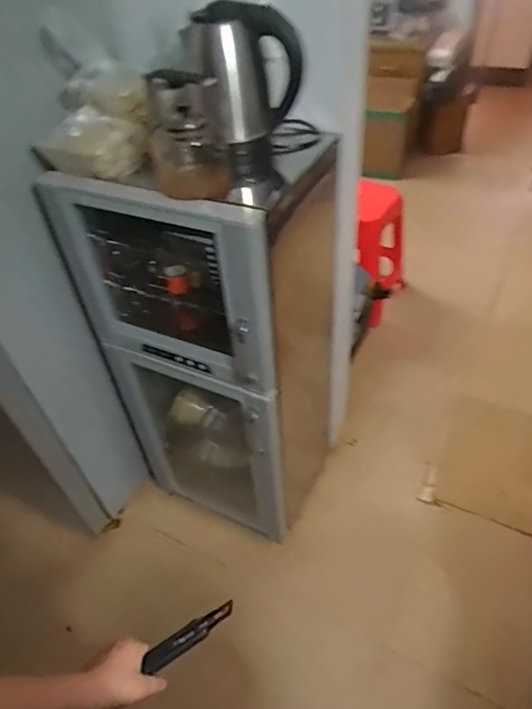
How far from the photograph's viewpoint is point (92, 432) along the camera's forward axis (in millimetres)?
1580

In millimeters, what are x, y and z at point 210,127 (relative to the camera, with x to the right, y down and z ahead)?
(-93, -377, 828)

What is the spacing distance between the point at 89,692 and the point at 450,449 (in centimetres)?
163.3

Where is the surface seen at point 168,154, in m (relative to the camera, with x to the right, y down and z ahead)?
(-0.167, -0.342, 0.854)

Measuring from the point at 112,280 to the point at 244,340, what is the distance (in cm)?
42.8

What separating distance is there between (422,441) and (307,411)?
64.5 centimetres

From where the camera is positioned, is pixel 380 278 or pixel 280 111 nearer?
pixel 280 111

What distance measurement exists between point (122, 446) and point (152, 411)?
0.704ft

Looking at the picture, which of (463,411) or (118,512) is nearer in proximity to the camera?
(118,512)

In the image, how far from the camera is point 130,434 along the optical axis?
1.620m

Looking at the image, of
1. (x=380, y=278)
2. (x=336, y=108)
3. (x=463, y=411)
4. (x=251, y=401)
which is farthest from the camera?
(x=380, y=278)

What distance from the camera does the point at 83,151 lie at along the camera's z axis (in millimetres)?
816

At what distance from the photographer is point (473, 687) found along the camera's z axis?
4.136 feet

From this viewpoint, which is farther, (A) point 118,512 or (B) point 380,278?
(B) point 380,278

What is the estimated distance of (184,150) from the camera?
86.7 cm

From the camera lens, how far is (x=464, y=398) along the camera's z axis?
1.990 m

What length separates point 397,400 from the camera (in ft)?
6.823

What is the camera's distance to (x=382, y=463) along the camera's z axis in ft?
5.720

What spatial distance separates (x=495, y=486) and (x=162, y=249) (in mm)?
1442

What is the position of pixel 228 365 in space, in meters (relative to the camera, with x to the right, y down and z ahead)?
(-0.078, 0.022, 1.036)

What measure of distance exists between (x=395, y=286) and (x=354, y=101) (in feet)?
4.579

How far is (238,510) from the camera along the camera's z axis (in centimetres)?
159.0

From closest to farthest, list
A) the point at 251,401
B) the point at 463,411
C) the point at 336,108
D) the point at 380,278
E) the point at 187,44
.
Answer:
the point at 187,44
the point at 336,108
the point at 251,401
the point at 463,411
the point at 380,278
